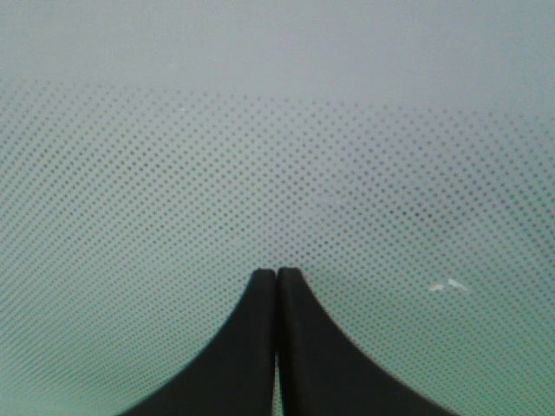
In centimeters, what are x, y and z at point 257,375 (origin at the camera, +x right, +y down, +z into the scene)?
(-0.3, 3.0, 7.0)

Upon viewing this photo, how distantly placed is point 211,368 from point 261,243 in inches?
3.19

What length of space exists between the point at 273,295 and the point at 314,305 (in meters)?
0.011

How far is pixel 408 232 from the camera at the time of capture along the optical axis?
0.467 feet

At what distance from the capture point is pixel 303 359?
7.4 centimetres

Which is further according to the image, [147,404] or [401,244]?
[401,244]

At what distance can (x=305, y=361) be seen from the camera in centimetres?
7.3

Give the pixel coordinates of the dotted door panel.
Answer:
[277, 131]

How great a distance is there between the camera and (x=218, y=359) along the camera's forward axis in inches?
2.95

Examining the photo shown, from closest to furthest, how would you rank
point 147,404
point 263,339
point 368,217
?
1. point 147,404
2. point 263,339
3. point 368,217

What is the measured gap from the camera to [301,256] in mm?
151

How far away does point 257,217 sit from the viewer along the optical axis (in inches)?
5.87

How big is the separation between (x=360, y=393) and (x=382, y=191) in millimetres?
84

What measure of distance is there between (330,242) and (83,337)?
114 millimetres

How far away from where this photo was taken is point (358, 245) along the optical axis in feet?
0.481

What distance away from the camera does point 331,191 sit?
0.142m

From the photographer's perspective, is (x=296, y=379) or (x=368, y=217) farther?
(x=368, y=217)

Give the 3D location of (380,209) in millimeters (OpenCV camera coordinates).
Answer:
(34, 7, 141)
